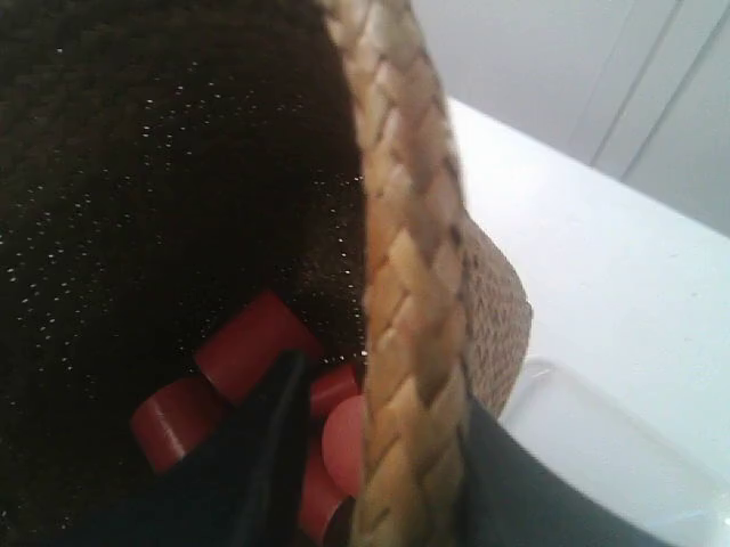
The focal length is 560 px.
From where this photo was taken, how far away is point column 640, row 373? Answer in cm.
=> approx. 43.9 cm
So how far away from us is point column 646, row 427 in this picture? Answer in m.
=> approx. 0.416 m
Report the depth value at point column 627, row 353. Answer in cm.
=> approx. 44.8 cm
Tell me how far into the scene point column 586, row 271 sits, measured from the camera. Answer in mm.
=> approx. 491 mm
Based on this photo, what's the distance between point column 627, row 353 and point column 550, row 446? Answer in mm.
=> approx. 103 mm
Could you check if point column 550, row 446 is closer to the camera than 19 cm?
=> no
